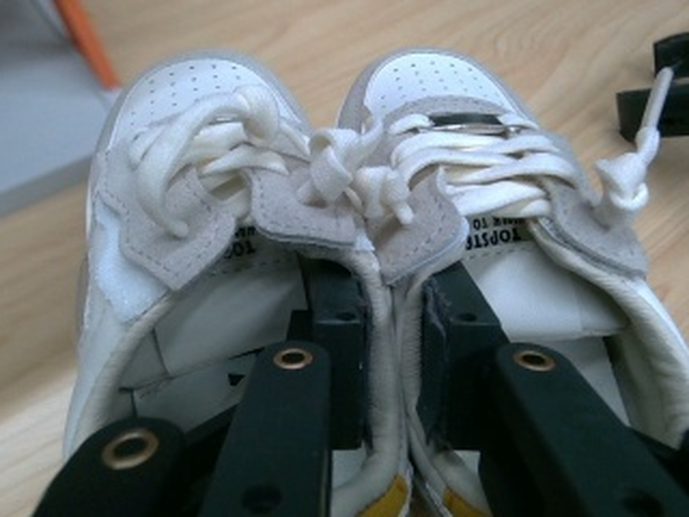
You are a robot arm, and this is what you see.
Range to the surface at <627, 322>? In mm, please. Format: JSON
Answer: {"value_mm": 98}
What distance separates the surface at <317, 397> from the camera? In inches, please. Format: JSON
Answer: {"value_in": 2.5}
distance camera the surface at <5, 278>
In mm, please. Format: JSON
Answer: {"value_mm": 174}
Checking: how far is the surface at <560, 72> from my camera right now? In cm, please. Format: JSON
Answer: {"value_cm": 27.2}
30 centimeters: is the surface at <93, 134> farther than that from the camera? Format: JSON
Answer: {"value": false}
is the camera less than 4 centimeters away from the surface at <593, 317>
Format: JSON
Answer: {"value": false}
